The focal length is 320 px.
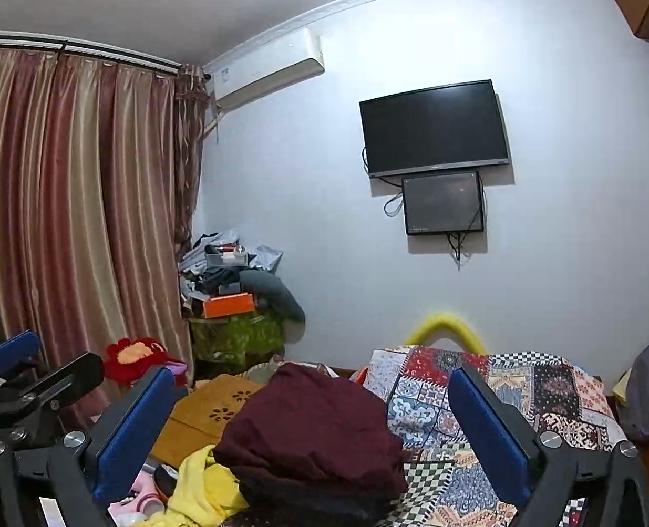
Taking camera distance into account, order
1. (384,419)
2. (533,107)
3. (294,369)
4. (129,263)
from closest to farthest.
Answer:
1. (384,419)
2. (294,369)
3. (533,107)
4. (129,263)

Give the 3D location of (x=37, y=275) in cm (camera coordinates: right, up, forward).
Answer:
(-150.2, -4.0, 120.1)

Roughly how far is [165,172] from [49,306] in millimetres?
1180

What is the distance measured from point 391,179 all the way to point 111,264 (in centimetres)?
163.7

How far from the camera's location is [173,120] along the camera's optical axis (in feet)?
6.646

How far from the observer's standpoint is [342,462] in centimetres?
38.5

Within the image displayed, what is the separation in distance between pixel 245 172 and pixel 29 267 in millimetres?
1521

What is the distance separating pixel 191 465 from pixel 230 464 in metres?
0.279

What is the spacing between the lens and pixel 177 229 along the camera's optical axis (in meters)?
2.089

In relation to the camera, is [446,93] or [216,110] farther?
[216,110]

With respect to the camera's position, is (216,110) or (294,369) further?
(216,110)

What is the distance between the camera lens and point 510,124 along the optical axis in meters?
1.304

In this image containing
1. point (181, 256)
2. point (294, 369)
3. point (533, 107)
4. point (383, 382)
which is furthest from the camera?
point (181, 256)

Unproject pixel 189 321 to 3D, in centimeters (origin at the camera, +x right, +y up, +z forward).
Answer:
(-81.1, -34.5, 181.8)

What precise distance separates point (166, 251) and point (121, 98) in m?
1.118

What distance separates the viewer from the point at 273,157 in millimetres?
2003

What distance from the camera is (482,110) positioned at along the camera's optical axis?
1.305 m

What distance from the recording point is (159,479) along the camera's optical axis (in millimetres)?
586

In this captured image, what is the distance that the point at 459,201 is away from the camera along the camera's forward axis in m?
1.424

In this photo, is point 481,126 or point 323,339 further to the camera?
point 323,339

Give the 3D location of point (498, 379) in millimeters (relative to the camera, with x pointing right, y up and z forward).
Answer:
(502, -322, 785)

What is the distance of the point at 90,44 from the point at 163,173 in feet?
3.771

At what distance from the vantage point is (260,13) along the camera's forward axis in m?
1.652
